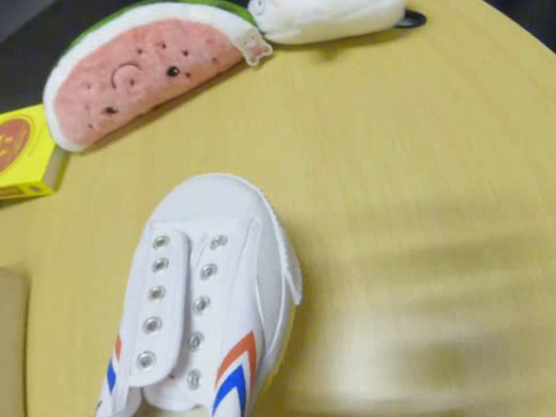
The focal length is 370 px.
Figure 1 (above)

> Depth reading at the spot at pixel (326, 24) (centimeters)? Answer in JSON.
{"result_cm": 33.9}
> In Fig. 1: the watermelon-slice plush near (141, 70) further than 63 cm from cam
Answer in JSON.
{"result": false}
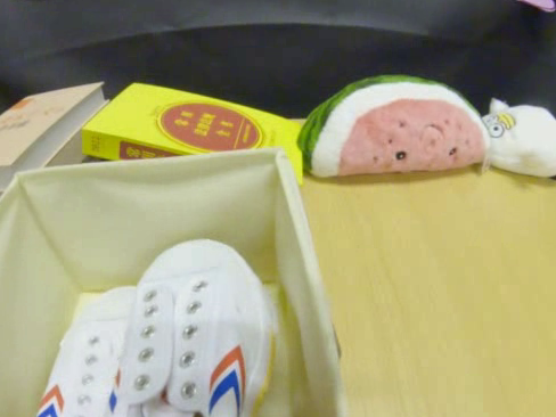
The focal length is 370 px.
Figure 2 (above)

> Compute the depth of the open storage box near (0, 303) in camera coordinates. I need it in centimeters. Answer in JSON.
{"result_cm": 18.0}
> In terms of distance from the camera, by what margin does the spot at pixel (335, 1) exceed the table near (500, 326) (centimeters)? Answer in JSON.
{"result_cm": 27.2}
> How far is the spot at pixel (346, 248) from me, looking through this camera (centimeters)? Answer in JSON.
{"result_cm": 38.3}
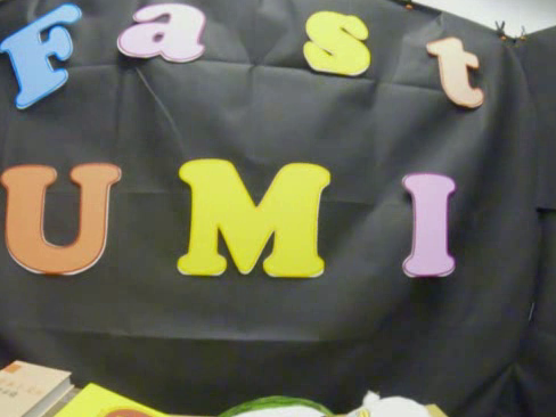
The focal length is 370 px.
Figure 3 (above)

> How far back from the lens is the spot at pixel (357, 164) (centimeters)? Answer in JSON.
{"result_cm": 90.6}
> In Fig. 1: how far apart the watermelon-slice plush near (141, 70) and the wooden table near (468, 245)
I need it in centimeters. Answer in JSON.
{"result_cm": 36.8}
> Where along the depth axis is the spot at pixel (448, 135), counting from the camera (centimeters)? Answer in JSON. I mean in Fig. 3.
{"result_cm": 94.7}
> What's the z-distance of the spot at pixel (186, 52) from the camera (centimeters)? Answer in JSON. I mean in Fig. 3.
{"result_cm": 85.8}
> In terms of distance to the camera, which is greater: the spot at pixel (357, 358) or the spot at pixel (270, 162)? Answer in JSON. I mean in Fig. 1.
{"result": "spot at pixel (270, 162)"}
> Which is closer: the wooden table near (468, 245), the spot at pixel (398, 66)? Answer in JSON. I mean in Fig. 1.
{"result": "wooden table near (468, 245)"}
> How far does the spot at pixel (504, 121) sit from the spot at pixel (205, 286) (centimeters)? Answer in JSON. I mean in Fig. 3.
{"result_cm": 104.5}
